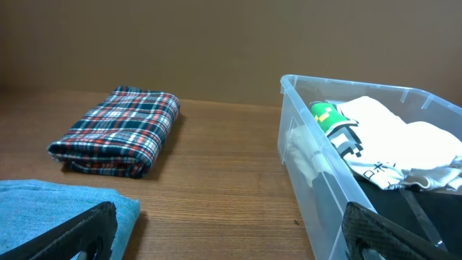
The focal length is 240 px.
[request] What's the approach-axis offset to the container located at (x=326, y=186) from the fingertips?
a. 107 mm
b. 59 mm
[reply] a. 107 mm
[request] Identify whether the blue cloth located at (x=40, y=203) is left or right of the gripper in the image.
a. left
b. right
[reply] a. left
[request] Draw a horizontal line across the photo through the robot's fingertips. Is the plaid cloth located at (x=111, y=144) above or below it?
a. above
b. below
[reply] a. above
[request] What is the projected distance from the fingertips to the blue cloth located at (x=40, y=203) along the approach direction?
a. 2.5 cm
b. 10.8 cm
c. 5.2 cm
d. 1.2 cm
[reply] b. 10.8 cm
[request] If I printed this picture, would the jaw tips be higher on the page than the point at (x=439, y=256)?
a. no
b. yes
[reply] b. yes
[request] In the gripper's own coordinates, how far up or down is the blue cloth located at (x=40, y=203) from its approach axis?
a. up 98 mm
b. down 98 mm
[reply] b. down 98 mm
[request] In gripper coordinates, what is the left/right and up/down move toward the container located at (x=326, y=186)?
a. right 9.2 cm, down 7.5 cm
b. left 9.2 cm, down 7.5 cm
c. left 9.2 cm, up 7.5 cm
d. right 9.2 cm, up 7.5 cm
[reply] a. right 9.2 cm, down 7.5 cm
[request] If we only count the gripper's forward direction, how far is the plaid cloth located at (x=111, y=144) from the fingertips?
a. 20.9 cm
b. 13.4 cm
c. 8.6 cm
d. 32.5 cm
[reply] a. 20.9 cm
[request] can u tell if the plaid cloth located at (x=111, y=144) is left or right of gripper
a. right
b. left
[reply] b. left
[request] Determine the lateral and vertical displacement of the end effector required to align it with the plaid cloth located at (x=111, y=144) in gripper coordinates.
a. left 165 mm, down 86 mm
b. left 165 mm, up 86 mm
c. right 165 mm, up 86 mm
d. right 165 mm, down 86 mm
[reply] a. left 165 mm, down 86 mm
